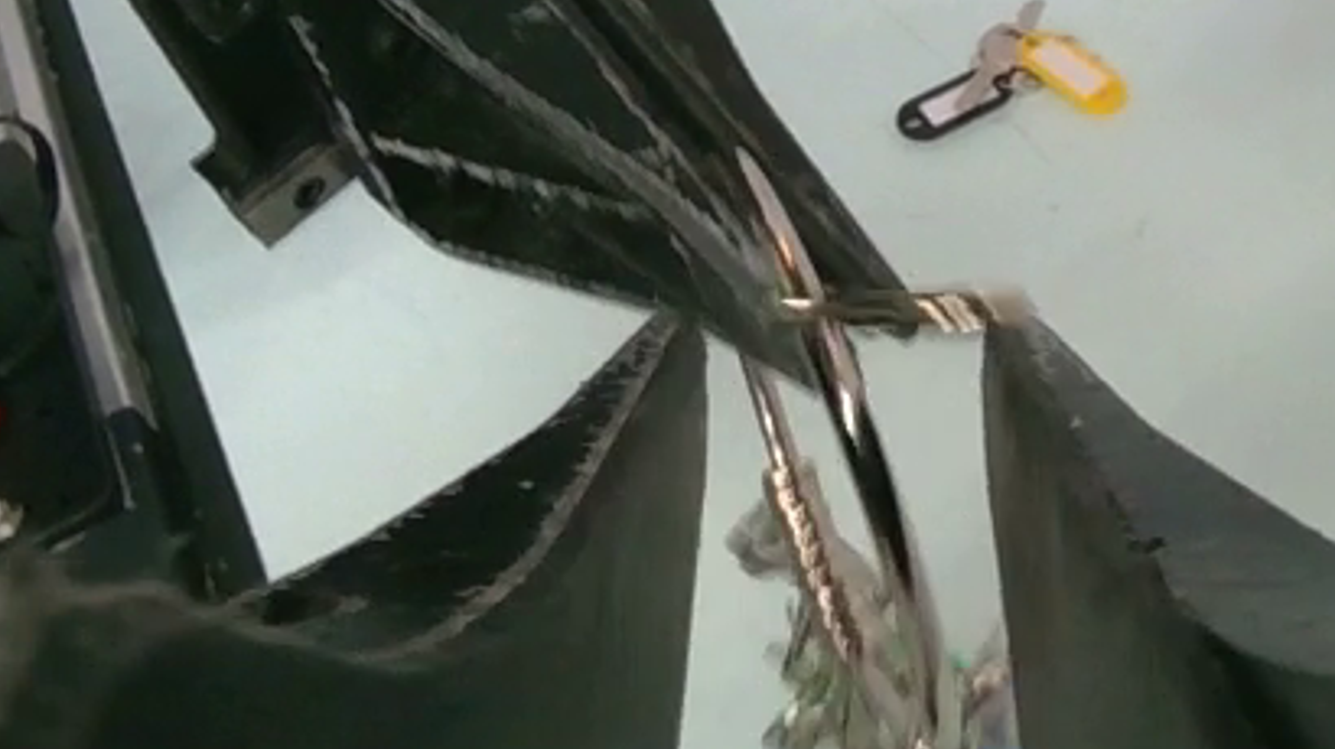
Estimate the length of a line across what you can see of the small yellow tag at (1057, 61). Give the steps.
True span ~ 4.9 cm
Edges: (1023, 35), (1119, 107)
Apparent span = sqrt((1119 - 1023)**2 + (107 - 35)**2) = 120 px
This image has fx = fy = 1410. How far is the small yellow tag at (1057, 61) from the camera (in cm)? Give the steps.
Distance from the camera = focal length * true span / apparent span = 1410 * 4.9 / 120 = 57.6 cm
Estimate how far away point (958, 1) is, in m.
0.591
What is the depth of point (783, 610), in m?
0.435
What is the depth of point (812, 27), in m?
0.589
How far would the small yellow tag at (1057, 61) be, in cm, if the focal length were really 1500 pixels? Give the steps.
Distance from the camera = focal length * true span / apparent span = 1500 * 4.9 / 120 = 61.3 cm
